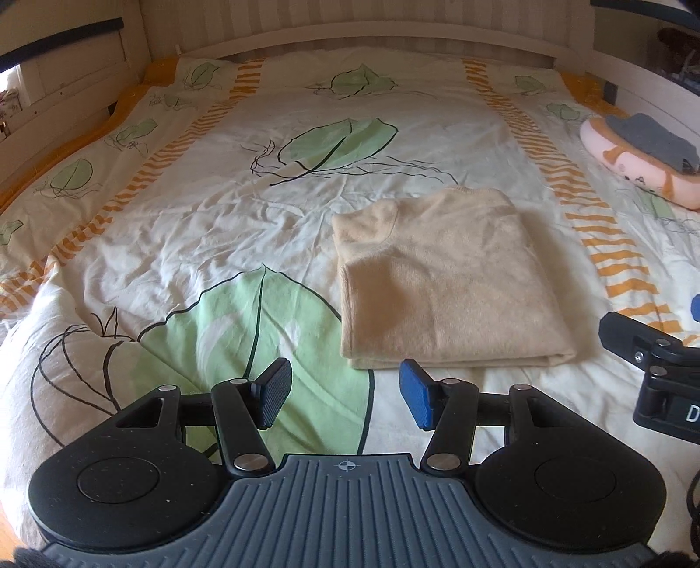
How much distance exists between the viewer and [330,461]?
0.06m

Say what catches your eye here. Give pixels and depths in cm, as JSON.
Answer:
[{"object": "cream knitted garment", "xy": [447, 279], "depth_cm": 25.4}]

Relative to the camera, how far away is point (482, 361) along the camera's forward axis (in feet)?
0.77

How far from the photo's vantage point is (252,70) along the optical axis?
38.66 inches

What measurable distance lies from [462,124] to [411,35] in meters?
0.73

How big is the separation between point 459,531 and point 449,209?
355 mm

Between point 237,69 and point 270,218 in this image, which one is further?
point 237,69

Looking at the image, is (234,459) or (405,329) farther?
(405,329)

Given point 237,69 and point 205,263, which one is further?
point 237,69

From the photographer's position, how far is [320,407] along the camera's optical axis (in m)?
0.23

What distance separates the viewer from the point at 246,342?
28.4cm

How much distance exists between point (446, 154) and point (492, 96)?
60.9 centimetres

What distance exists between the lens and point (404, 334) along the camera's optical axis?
0.751 feet

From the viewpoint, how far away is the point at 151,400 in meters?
0.08

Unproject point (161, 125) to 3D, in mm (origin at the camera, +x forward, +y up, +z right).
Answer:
(777, 505, -560)

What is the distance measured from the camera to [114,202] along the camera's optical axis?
1.781 feet

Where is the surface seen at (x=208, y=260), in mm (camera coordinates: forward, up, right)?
(369, 38, -166)

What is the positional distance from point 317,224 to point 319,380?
225 mm
